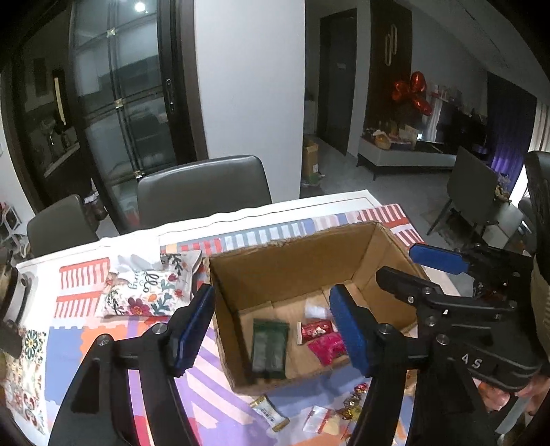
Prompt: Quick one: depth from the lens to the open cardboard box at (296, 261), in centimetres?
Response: approximately 27 cm

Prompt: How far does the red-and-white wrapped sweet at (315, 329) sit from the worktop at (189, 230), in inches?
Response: approximately 14 in

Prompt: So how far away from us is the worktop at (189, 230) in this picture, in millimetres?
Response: approximately 481 mm

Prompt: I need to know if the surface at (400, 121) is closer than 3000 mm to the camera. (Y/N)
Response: Y

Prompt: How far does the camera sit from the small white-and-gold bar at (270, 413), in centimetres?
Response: approximately 21 cm

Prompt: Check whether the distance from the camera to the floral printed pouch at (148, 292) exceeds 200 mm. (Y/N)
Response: Y

